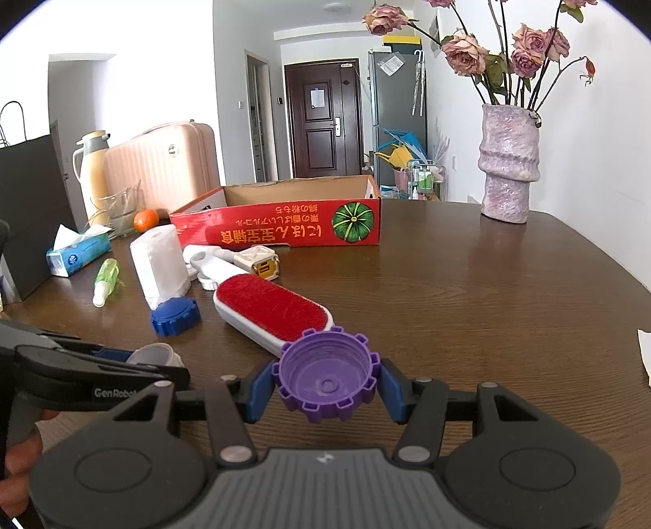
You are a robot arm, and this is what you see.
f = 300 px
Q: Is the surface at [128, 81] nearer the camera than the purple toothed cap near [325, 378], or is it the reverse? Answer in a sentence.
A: Weighing the surface at [128, 81] against the purple toothed cap near [325, 378] for camera distance, the nearer is the purple toothed cap near [325, 378].
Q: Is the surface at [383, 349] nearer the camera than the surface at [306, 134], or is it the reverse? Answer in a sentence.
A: Weighing the surface at [383, 349] against the surface at [306, 134] for camera distance, the nearer is the surface at [383, 349].
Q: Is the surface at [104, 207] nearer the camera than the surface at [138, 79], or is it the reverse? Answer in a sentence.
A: Weighing the surface at [104, 207] against the surface at [138, 79] for camera distance, the nearer is the surface at [104, 207].
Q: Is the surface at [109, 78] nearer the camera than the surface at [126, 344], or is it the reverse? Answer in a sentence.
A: Weighing the surface at [109, 78] against the surface at [126, 344] for camera distance, the nearer is the surface at [126, 344].
